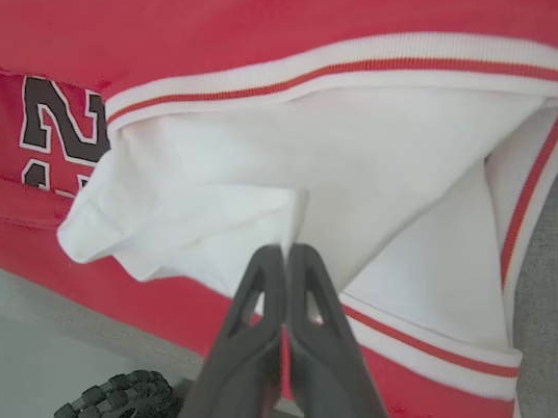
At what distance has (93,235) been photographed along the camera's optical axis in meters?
0.172

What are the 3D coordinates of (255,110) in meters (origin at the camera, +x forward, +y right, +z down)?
(0.169, -0.008, -0.033)

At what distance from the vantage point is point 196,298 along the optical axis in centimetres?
22.9

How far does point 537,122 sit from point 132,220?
0.425 ft

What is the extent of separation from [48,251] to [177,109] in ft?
0.486

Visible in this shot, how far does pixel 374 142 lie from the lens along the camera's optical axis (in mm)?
145

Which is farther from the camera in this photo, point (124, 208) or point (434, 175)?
point (124, 208)

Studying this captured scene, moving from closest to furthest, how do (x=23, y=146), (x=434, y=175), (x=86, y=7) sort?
(x=434, y=175), (x=86, y=7), (x=23, y=146)

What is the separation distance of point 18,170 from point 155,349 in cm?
13.6

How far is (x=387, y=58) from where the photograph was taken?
0.485 feet

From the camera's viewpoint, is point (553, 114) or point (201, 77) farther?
point (201, 77)

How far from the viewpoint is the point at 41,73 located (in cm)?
24.5

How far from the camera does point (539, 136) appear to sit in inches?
5.83

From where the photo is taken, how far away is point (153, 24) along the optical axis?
21.2 cm

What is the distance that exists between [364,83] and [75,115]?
174 millimetres

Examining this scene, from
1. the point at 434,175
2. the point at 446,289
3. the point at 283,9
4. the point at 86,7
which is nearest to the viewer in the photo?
the point at 434,175

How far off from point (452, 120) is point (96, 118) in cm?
18.3

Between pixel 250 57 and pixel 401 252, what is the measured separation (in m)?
0.085

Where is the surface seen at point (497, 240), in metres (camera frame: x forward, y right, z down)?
(0.155, 0.067, 0.010)

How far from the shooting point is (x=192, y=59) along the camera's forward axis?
0.639ft

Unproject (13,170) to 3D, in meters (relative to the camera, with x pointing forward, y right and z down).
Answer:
(0.304, -0.155, -0.023)

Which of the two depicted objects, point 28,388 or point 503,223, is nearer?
point 503,223

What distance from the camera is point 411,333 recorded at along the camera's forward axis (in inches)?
6.51
